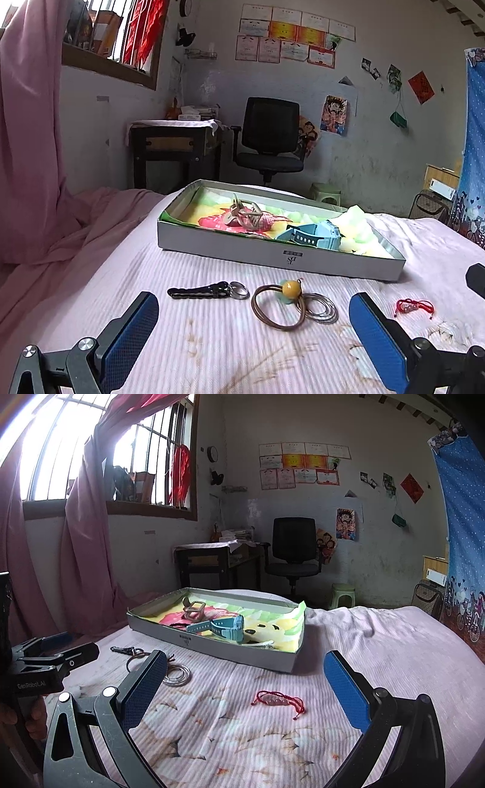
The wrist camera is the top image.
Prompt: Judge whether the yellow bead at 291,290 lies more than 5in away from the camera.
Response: yes

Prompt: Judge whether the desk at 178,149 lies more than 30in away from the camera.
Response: yes

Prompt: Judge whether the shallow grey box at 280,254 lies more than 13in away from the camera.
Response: no

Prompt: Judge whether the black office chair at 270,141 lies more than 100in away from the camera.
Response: no

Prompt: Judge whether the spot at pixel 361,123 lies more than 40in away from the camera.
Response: yes

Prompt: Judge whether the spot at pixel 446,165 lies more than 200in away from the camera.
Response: no

